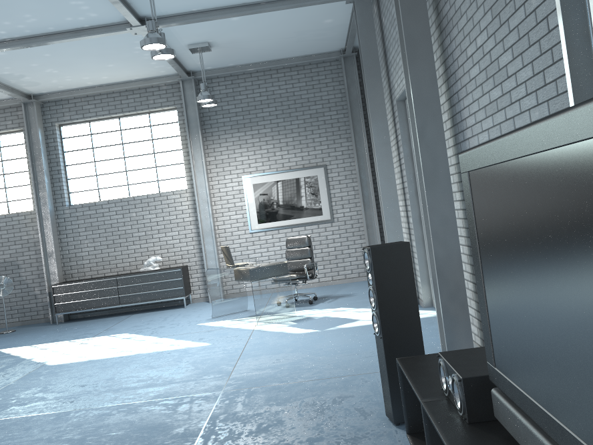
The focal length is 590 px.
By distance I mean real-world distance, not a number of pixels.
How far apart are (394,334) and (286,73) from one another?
771 centimetres

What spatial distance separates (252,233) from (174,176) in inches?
69.9

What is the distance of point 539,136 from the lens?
1249mm

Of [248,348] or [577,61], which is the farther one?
[248,348]

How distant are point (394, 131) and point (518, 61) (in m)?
4.38

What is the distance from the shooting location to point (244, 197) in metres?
10.4

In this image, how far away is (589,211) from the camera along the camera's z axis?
42.6 inches

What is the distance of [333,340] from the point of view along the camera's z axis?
5951mm

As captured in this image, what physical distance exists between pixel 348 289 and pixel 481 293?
7714 millimetres

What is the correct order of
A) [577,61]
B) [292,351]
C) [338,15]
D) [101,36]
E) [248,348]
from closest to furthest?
[577,61] → [292,351] → [248,348] → [101,36] → [338,15]

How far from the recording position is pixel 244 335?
269 inches

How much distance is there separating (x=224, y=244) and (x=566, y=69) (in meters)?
8.87

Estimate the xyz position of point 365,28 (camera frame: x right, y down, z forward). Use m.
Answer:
(0.85, -2.38, 7.24)

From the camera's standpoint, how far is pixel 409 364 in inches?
114

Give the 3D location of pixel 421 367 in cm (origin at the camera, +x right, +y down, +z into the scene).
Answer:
(59, 68, 280)

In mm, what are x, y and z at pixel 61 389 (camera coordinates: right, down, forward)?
(-2139, 1524, 5399)

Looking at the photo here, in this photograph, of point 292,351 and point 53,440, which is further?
point 292,351

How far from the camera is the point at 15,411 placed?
15.9ft

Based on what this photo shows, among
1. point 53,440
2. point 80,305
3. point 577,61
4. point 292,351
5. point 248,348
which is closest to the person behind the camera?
point 577,61

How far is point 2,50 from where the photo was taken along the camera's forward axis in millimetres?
7483

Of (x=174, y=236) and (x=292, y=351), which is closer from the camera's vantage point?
(x=292, y=351)

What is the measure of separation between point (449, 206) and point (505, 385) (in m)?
2.82

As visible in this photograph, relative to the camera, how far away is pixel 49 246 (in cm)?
1032
